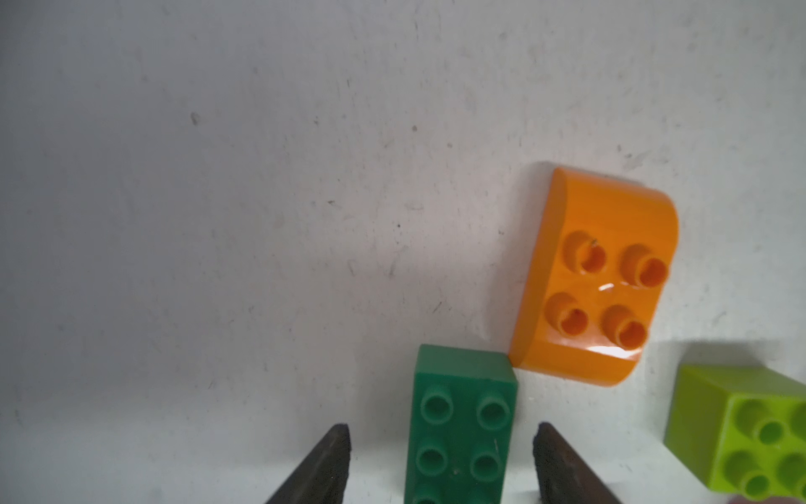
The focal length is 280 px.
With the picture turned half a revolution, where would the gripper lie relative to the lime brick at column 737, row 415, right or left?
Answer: right
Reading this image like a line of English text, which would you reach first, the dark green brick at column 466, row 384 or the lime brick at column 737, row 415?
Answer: the dark green brick
